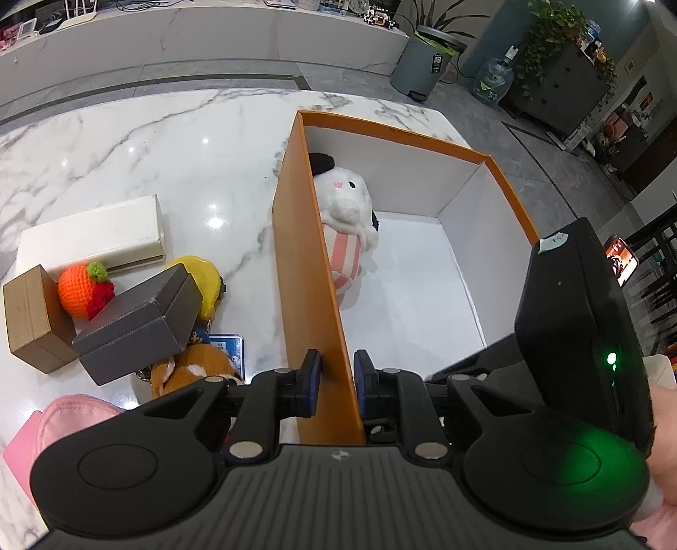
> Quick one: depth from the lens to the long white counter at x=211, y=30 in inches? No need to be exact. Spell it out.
Forty-one inches.
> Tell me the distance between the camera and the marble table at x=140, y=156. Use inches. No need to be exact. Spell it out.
Twelve inches.
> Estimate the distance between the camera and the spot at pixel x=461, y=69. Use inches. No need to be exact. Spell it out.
Seventy-six inches.
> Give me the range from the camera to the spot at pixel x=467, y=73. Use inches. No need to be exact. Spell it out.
Seventy-seven inches.
